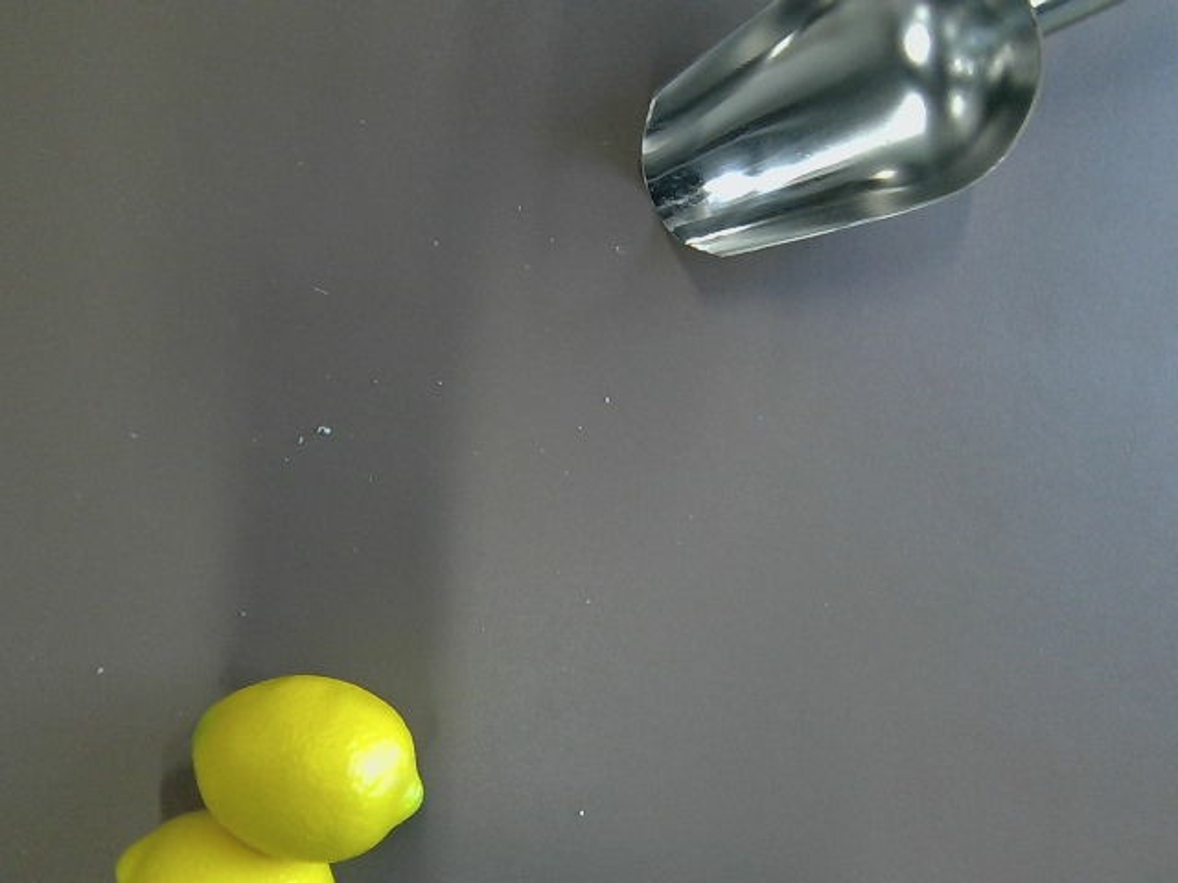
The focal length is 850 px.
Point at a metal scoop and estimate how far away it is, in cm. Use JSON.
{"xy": [849, 120], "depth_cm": 32.8}
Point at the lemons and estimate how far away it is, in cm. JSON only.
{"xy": [304, 766], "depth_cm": 31.2}
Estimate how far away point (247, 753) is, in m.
0.315
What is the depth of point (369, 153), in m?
0.348
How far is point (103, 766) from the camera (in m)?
0.365
